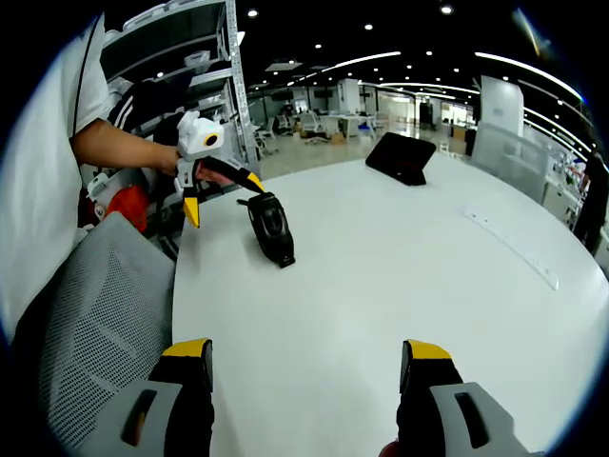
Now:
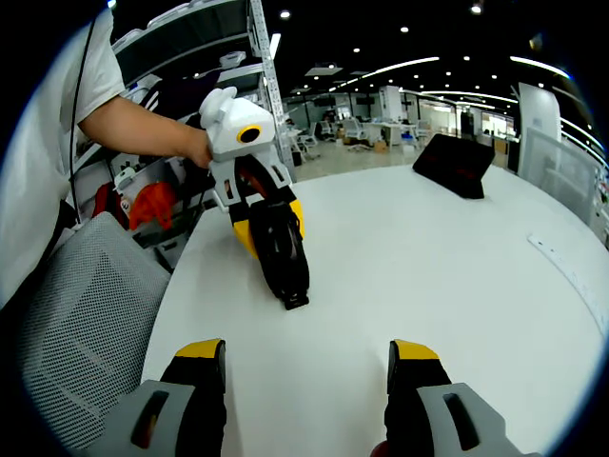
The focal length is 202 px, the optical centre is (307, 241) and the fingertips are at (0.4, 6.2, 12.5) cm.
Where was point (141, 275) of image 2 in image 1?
[151, 264]
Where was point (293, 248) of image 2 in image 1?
[283, 227]
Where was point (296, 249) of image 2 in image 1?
[284, 227]
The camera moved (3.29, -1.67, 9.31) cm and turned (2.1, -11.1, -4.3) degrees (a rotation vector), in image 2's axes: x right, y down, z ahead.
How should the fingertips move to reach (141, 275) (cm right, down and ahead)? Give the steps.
In image 1: (151, 264)
Lens distortion: too large to triangulate
Depth ≈ 21.4 cm
Right of the camera ≈ -23.8 cm
Down from the camera ≈ 4.9 cm
Offset = (right, down, depth) - fingertips = (-23.8, 4.9, 21.4) - (0.4, 6.2, 12.5) = (-24.2, -1.3, 8.9) cm
Between the fingers? no
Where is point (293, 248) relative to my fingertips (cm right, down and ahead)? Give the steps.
In image 1: (283, 227)
Lens distortion: small
Without the rotation = (283, 227) rotated by (-2.1, 11.1, 4.3) degrees = (323, 234)
Shift in x = 323 - 293 = 30 px
Pixels from centre = 323 - 307 = 16 px
Depth = (focal length · move right - pixels from centre · move ahead) / shift = (202 · 3.29 - 16 · 9.31) / 30 = (664.58 - 148.96) / 30 = 515.62 / 30 = 17.2 cm
Right of the camera = (x - centre x) · depth / focal length = (293 - 307) · 17.2 / 202 = -1.2 cm
Down from the camera = (y - centre y) · depth / focal length = (248 - 241) · 17.2 / 202 = 0.6 cm
Offset = (right, down, depth) - fingertips = (-1.2, 0.6, 17.2) - (0.4, 6.2, 12.5) = (-1.6, -5.6, 4.7) cm
Between the fingers? no
